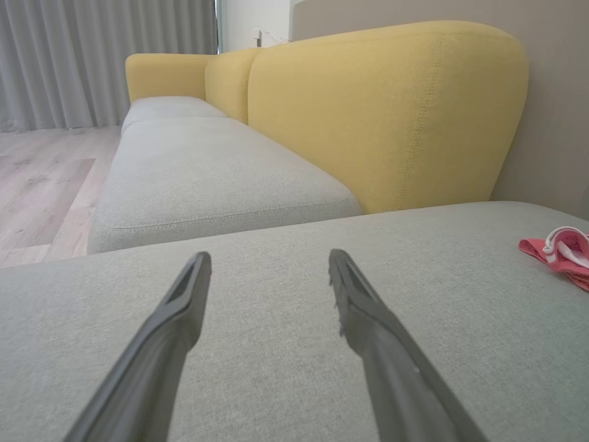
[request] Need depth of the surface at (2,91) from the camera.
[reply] About 2.610 m
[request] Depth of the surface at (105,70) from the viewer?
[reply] About 2.932 m
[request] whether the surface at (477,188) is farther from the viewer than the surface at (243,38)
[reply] Nope
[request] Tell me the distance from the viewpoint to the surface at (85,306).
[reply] About 0.257 m
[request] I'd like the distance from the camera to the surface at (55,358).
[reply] About 0.204 m
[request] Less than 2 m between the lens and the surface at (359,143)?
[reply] Yep
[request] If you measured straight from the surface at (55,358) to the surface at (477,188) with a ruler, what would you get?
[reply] About 0.821 m
